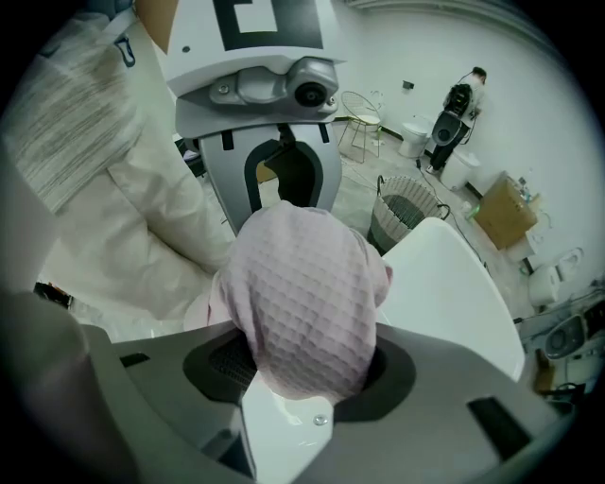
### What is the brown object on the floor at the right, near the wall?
It is a cardboard box.

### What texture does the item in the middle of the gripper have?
It has a waffle-like grid of small raised squares.

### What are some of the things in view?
pink cloth, basket, chair, person, cardboard box

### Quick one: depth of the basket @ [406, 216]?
I'd say 0.846 metres.

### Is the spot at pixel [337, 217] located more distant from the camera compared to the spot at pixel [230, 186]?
yes

